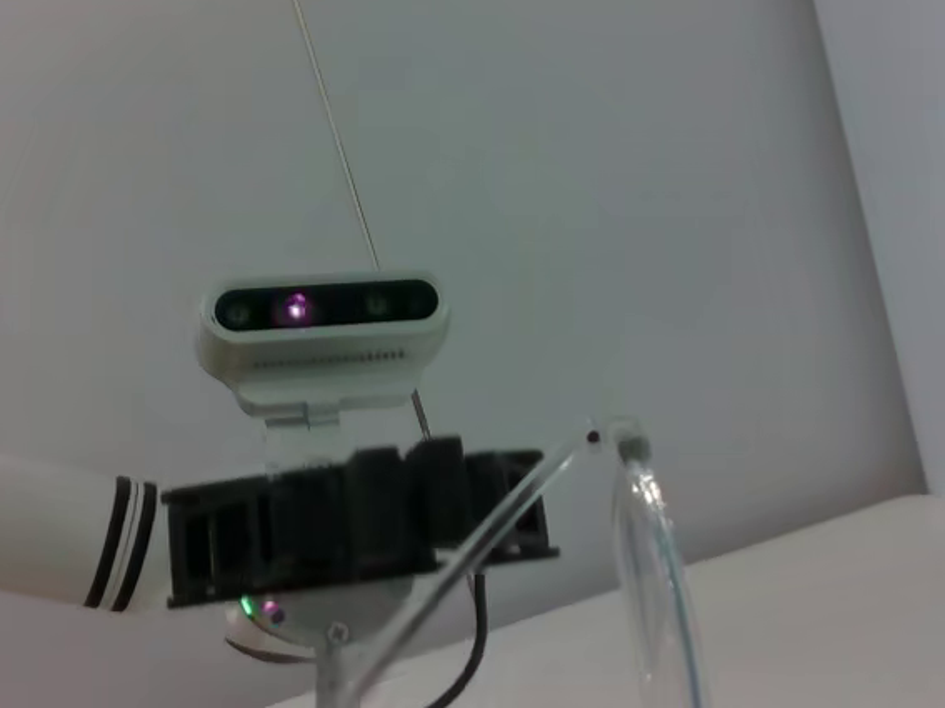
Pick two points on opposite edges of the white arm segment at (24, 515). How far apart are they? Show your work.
True size ≈ 5.3 cm
Opposite edges: (16, 592), (31, 462)
Size in pixels = sqrt((31 - 16)^2 + (592 - 462)^2) = 131 px
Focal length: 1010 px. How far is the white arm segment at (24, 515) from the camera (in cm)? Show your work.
Distance = focal length * true size / size in pixels = 1010 * 5.3 / 131 = 40.9 cm
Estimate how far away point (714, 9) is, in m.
0.764
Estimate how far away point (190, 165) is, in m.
0.727
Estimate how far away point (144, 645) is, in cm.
74.6
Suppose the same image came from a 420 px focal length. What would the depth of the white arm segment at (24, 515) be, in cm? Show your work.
Distance = focal length * true size / size in pixels = 420 * 5.3 / 131 = 17.0 cm
